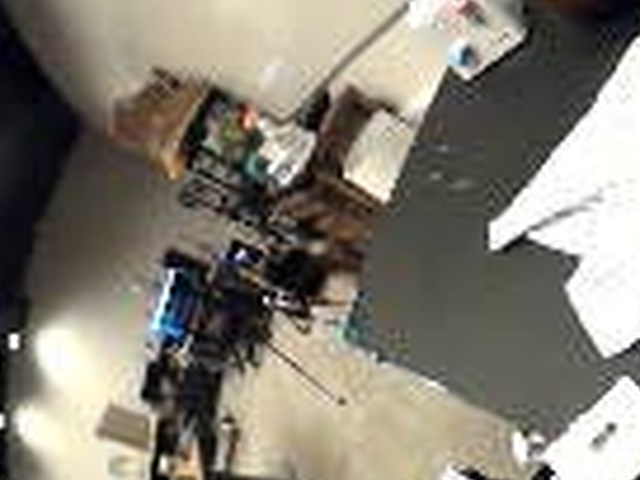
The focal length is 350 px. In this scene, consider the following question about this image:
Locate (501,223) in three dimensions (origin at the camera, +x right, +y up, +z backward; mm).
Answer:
(213, 21, -391)

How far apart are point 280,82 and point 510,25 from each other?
4.887ft

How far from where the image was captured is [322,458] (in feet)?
7.19

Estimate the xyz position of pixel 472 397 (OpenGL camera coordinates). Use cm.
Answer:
(15.7, -17.9, -35.1)

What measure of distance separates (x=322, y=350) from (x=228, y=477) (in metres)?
1.16

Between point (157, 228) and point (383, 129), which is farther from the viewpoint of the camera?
point (157, 228)

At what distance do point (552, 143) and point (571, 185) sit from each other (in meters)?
0.09

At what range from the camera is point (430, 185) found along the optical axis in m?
0.62

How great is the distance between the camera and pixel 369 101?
1.48m

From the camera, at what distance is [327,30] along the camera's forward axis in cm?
130.4

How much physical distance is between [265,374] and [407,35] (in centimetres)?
361.4

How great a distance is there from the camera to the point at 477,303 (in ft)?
1.32

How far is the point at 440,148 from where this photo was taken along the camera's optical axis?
0.65 m

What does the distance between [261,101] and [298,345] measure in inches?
81.16

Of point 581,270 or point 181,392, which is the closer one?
point 581,270

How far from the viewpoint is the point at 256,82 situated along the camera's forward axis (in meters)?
1.97

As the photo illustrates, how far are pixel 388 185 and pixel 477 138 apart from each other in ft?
2.54

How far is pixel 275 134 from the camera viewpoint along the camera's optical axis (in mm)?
1406

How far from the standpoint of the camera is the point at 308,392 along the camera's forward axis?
272.8 centimetres

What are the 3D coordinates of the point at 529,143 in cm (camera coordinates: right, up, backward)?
(27.7, 14.0, -42.3)

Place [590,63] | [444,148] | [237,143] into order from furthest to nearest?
1. [237,143]
2. [444,148]
3. [590,63]

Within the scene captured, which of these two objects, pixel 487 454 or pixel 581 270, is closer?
pixel 581 270

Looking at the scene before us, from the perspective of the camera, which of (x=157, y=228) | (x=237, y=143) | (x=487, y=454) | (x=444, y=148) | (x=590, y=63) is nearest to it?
(x=590, y=63)
